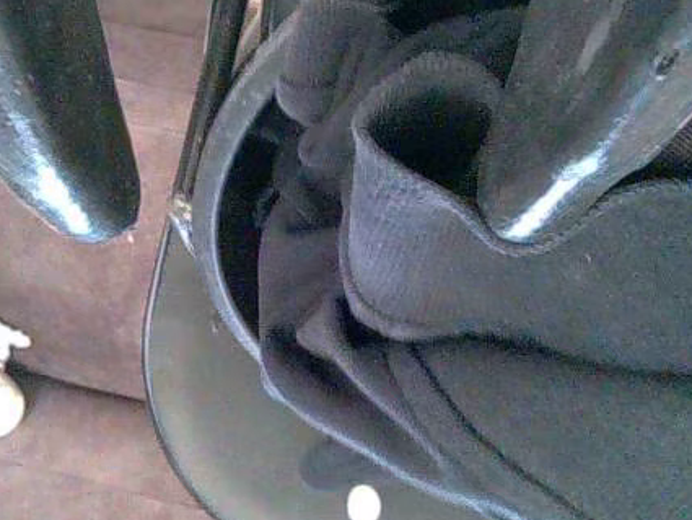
- camera distance: pixel column 521, row 141 less than pixel column 486, row 310?
A) No
B) Yes
- B
- Would you say pixel column 258, row 440 or pixel column 108, row 101 is farther from the camera?
A) pixel column 108, row 101
B) pixel column 258, row 440
- B
- closest to cam between pixel column 240, row 315 and pixel column 227, row 110?
A) pixel column 227, row 110
B) pixel column 240, row 315
- A
- What's the depth to pixel column 585, row 290?
A) 3.5 cm
B) 7.7 cm
C) 11.5 cm
D) 5.2 cm
- C
- need distance pixel column 521, row 141 to pixel column 258, row 440
A) 32.6 cm
B) 17.1 cm
- A
- How far do you reckon pixel column 240, row 315 is from pixel column 108, row 101?
A) 23.8 cm
B) 37.3 cm
- A
